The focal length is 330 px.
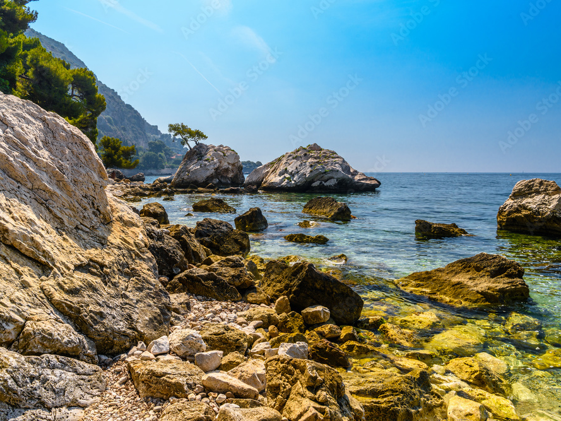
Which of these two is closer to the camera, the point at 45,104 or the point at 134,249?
the point at 134,249

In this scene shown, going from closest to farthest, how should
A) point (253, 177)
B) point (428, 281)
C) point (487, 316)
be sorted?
point (487, 316) → point (428, 281) → point (253, 177)

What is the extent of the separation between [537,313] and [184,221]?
718 inches

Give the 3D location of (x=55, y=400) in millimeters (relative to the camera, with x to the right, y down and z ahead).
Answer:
(-2157, 1825, 3144)

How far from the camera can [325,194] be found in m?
52.5

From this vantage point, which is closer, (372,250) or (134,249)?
(134,249)

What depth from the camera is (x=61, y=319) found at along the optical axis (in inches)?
152

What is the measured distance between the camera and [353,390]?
4230 mm

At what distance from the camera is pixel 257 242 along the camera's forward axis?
15655 mm

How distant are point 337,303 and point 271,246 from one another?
8014mm

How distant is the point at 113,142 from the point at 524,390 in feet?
202

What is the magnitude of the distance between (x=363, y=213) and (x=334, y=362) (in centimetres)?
2387

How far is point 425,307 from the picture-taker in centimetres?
795

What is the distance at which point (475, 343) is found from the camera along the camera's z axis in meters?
6.20

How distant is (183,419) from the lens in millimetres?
3126

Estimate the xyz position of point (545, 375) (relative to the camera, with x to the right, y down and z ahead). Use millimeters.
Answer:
(4251, 2640, 5204)

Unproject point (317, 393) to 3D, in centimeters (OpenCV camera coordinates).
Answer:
(40, 198, 353)

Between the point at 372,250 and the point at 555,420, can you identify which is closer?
the point at 555,420

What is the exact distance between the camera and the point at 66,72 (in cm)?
3760

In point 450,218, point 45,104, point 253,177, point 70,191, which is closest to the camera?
point 70,191

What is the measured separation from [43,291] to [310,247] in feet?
37.4

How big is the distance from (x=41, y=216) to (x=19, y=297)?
1489mm

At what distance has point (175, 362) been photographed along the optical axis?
13.2 ft
